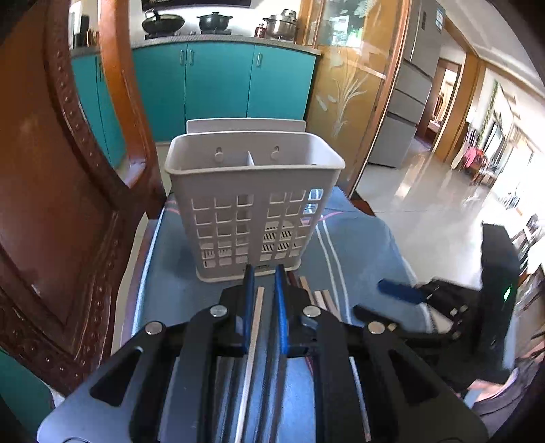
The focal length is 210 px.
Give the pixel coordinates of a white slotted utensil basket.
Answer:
(252, 191)

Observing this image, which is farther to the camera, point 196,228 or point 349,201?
point 349,201

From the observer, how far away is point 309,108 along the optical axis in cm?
133.9

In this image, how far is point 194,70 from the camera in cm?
99.1

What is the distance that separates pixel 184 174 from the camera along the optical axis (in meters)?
0.128

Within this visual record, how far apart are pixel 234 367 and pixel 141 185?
224 millimetres

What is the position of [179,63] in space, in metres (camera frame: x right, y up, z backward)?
(-0.512, 0.939, -0.929)

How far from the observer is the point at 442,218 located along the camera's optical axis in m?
1.329

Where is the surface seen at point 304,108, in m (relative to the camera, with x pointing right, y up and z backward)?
(0.288, 0.792, -1.340)

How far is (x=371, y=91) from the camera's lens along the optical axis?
725 millimetres

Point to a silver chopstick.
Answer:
(257, 314)

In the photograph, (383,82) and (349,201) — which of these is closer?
(349,201)

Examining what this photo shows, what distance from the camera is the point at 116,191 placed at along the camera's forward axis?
15.9 centimetres

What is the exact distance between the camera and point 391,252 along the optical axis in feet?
0.958

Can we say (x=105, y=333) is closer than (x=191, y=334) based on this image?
No

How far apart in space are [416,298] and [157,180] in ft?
1.179

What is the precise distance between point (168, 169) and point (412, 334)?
0.754ft

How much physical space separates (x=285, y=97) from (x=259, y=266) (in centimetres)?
136.1

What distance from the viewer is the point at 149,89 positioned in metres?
0.986
